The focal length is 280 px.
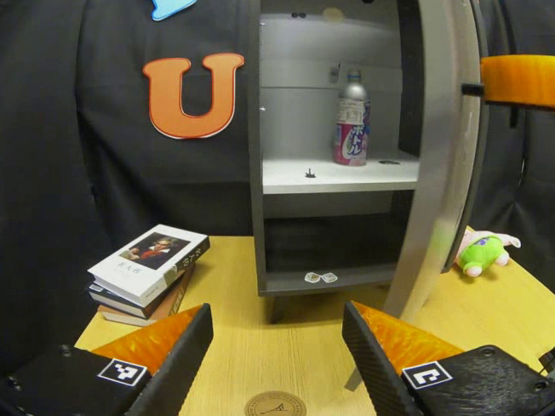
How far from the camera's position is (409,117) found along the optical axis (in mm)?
555

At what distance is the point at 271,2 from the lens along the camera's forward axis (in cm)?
46.3

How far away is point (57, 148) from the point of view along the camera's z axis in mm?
568

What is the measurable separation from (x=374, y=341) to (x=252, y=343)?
0.442 meters

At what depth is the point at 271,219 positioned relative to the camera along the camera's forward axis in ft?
2.279

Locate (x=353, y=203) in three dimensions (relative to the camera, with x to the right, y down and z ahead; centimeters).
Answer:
(19.7, -1.1, 68.4)

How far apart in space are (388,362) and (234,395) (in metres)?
0.404

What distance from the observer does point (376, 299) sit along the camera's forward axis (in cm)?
58.2

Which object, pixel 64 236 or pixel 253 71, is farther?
pixel 64 236

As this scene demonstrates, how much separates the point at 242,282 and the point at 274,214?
0.212m

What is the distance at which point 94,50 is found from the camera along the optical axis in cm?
57.1

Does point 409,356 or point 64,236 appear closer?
point 409,356

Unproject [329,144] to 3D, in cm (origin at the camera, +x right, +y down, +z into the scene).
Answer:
(12.4, -17.1, 61.8)

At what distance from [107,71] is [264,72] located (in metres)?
0.523

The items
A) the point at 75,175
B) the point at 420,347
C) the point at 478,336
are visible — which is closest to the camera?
the point at 420,347

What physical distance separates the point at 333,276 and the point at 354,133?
0.976 ft

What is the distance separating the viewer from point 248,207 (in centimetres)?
82.8

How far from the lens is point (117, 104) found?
67.2 centimetres

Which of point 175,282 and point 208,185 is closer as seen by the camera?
point 175,282

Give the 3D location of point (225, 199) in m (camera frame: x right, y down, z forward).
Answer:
(-0.159, -0.028, 0.815)

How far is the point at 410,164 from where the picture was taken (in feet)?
1.583

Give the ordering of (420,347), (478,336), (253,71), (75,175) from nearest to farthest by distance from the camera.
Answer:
(420,347) → (253,71) → (478,336) → (75,175)

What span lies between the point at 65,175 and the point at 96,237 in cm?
26.1
